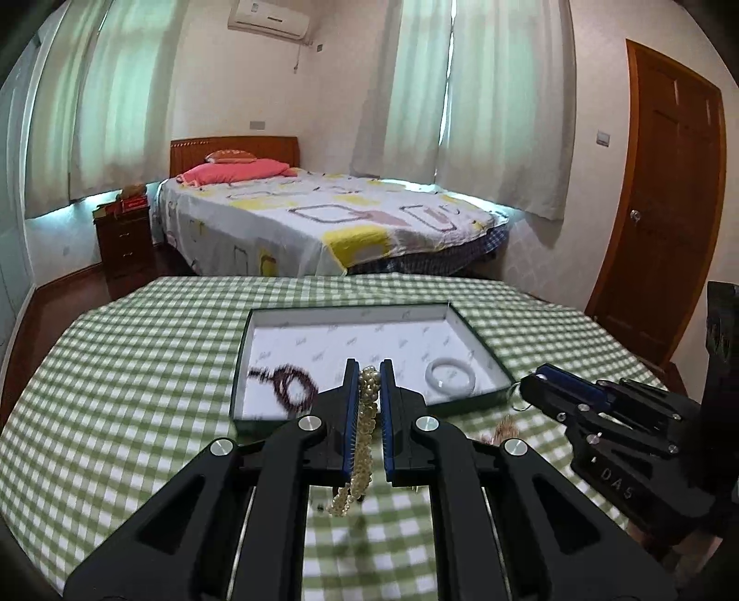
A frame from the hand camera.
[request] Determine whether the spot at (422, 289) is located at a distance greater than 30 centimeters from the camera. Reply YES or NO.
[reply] YES
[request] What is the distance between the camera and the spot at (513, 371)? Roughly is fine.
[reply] 38 centimeters
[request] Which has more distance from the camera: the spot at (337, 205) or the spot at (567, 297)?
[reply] the spot at (567, 297)
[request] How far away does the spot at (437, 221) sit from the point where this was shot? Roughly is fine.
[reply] 115 centimeters
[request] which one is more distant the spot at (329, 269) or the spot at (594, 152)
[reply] the spot at (594, 152)
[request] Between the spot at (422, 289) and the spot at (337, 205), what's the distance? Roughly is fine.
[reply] 53 centimeters
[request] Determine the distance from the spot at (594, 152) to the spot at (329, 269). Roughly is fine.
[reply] 167 centimeters
